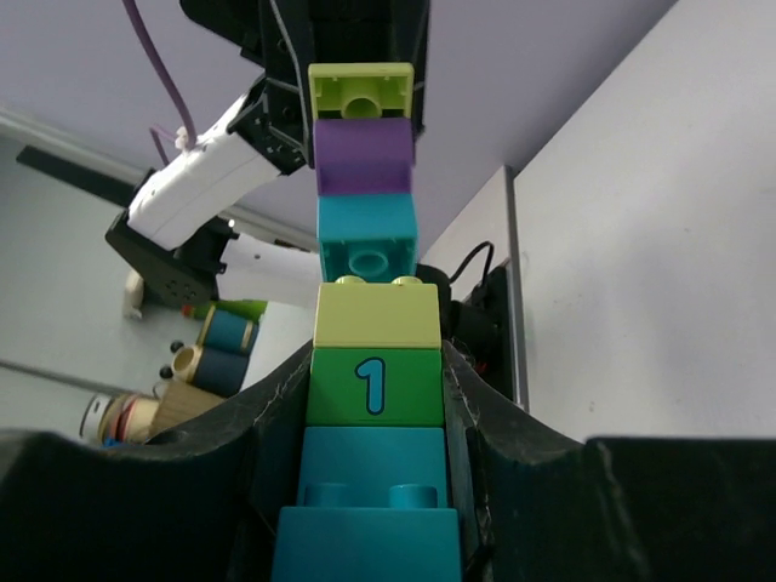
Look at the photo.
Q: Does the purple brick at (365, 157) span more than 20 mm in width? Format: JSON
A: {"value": true}
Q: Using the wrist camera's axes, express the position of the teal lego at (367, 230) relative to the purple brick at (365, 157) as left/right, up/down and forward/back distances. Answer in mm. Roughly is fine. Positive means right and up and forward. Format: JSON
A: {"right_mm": 1, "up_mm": -24, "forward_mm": -2}
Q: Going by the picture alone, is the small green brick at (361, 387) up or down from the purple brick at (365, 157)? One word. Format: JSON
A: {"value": "down"}
